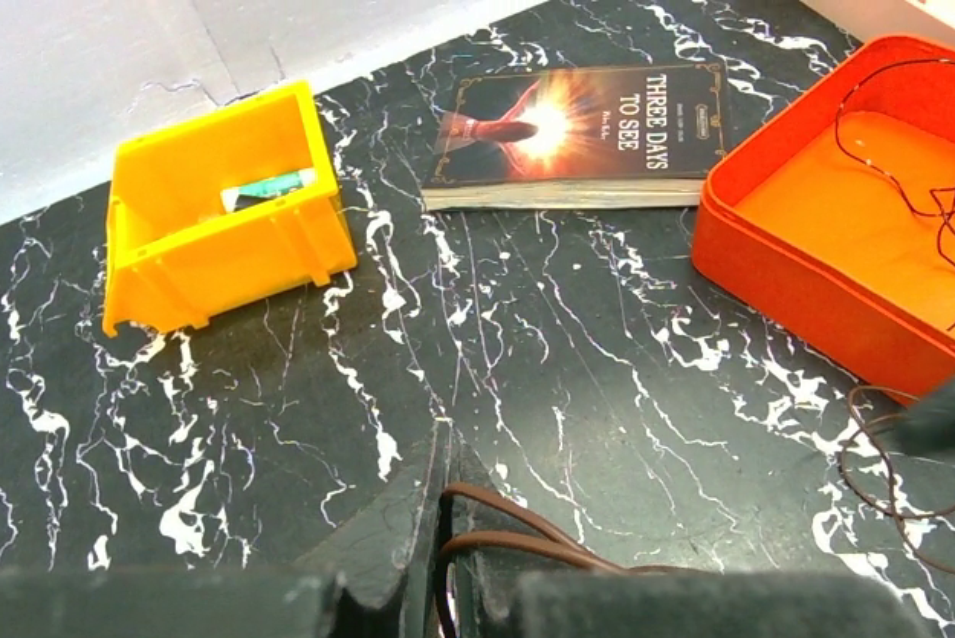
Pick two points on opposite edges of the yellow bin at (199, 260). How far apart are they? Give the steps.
True size ≈ 13.3 cm
Opposite edges: (178, 125), (239, 305)
Apparent size = sqrt((239 - 178)^2 + (305 - 125)^2) = 190 px
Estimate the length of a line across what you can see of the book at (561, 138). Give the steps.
True size ≈ 20.3 cm
Opposite edges: (436, 142), (724, 133)
Apparent size = sqrt((724 - 436)^2 + (142 - 133)^2) = 288 px
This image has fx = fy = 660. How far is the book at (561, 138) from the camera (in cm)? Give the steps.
Distance from the camera = focal length * true size / apparent size = 660 * 20.3 / 288 = 46.5 cm
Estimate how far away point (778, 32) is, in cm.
50.8
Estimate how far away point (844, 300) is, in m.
0.33
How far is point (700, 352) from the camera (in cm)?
37.7
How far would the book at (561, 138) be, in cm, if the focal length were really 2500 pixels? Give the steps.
Distance from the camera = focal length * true size / apparent size = 2500 * 20.3 / 288 = 176.2 cm
